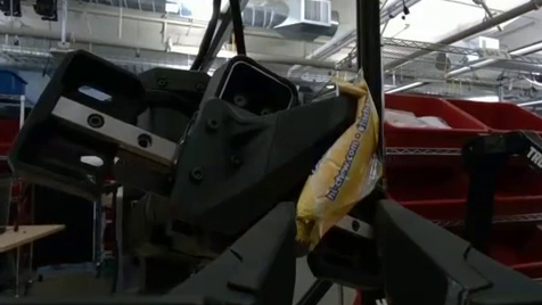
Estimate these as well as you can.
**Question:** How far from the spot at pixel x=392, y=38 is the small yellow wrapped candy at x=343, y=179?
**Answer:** 4.13 meters

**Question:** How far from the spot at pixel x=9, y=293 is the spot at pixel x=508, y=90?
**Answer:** 5.46 meters

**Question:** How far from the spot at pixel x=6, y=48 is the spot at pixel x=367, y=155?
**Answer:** 5.04 meters

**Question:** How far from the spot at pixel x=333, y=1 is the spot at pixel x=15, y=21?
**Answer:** 3.32 meters

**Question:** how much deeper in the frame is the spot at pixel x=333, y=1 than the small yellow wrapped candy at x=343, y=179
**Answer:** 3.75 meters

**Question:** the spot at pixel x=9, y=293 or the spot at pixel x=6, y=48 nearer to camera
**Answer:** The spot at pixel x=9, y=293

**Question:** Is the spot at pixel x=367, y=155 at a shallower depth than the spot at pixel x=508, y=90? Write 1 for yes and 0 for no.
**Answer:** 1

